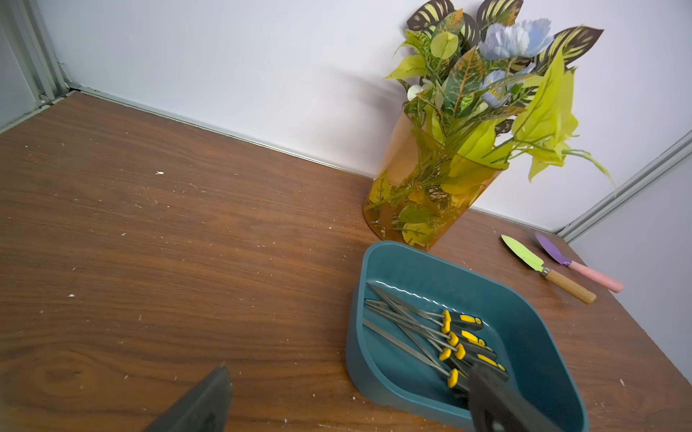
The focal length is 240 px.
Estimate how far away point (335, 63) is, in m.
0.41
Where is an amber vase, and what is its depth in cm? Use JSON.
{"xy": [429, 183], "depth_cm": 33.5}
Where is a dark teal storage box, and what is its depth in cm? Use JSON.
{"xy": [510, 338], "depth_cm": 32.8}
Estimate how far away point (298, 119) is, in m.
0.46
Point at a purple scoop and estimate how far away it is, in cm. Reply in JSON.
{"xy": [546, 243], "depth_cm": 60.9}
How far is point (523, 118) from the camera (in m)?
0.25
